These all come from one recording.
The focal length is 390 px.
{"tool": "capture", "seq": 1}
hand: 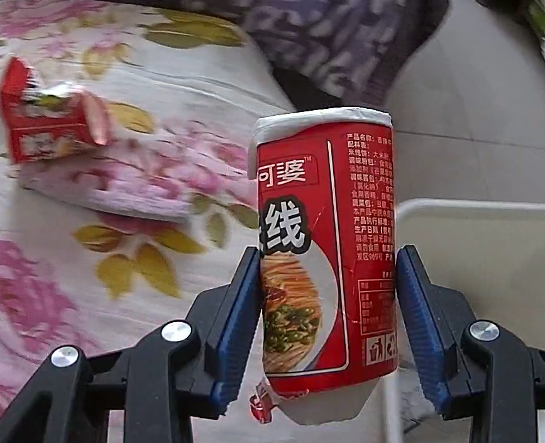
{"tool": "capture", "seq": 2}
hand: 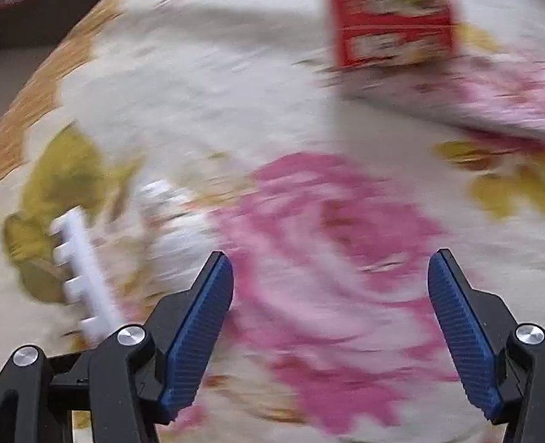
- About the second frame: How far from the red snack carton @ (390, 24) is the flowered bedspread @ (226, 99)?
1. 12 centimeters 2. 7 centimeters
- 1.
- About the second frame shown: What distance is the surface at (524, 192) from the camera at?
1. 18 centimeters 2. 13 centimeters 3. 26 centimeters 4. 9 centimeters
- 1.
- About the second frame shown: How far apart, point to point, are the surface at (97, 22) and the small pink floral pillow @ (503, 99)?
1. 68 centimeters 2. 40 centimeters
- 2.
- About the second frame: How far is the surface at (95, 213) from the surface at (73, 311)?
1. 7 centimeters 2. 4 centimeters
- 1.
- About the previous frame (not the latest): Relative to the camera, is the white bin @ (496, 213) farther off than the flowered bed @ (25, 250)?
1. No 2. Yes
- 2.
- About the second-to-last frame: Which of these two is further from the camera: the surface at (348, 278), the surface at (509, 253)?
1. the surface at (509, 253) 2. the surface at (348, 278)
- 1.
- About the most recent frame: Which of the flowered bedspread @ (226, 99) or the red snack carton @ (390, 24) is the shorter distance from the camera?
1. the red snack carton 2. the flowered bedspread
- 1.
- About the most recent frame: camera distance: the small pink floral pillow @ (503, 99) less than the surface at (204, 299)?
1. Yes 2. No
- 2.
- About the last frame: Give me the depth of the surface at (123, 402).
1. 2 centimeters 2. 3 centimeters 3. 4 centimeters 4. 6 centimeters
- 4.
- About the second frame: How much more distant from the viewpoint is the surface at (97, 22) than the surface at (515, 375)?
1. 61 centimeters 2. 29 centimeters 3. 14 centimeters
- 2.
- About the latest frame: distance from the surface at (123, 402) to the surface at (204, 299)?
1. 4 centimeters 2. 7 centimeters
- 1.
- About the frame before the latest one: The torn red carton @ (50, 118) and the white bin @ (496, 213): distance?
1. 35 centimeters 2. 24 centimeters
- 1.
